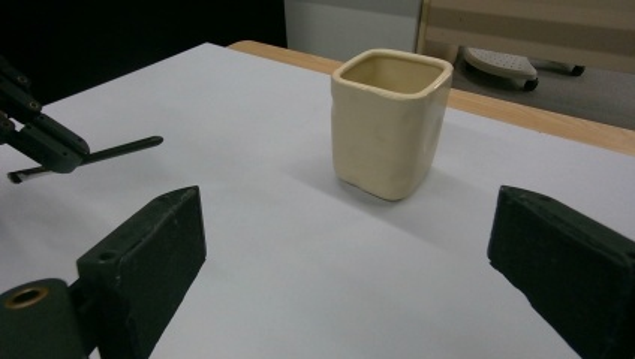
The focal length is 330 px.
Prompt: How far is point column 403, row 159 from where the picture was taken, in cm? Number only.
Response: 25.7

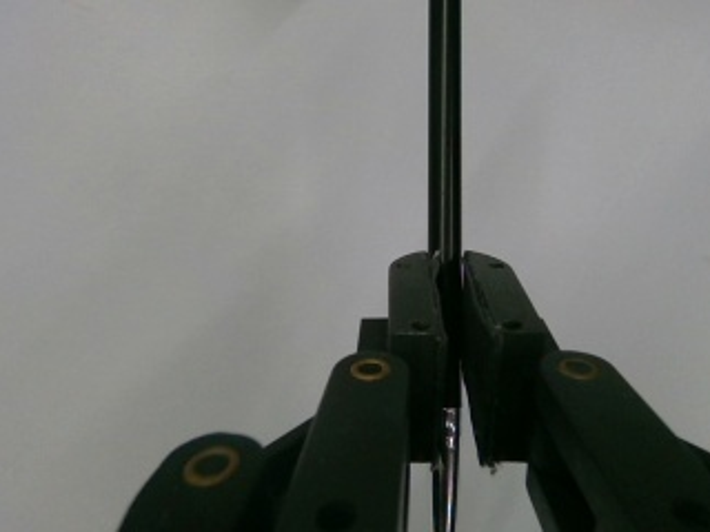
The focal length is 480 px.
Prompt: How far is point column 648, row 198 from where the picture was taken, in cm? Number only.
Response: 18.3

